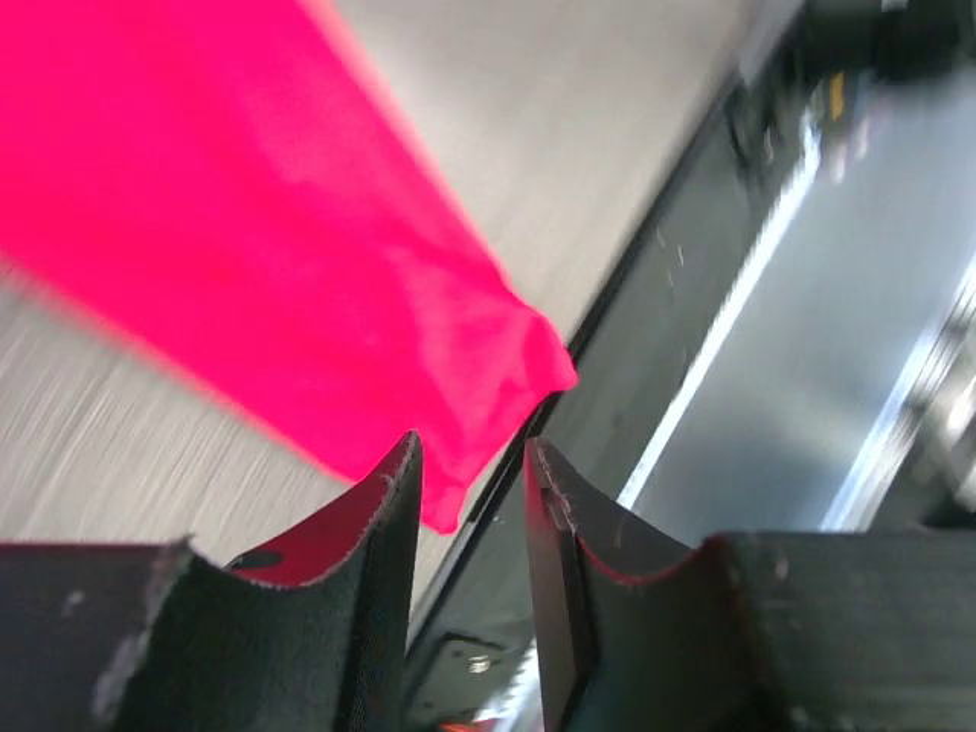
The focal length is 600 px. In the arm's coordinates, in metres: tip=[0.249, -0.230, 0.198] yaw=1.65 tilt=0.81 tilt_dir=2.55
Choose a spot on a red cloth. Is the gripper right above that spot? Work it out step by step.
Red cloth: at (211, 183)
Where the gripper would land: (284, 326)
Error right in the image ≈ -0.025 m
Error up in the image ≈ 0.065 m
Image right, in the arm's axes = (cos(yaw), sin(yaw)) = (cos(1.65), sin(1.65)) = (-0.079, 0.997)
Image up, in the arm's axes = (-sin(yaw), cos(yaw)) = (-0.997, -0.079)
Move = error right × image right + error up × image up = -0.025 × (-0.079, 0.997) + 0.065 × (-0.997, -0.079) = (-0.063, -0.030) m
Target = tip + move = (0.249, -0.230) + (-0.063, -0.030) = (0.186, -0.260) m
Length of the move = √((-0.063)² + (-0.030)²) = 0.070 m
Lined up (within 0.02 m)? 0.070 ≥ 0.02, so no
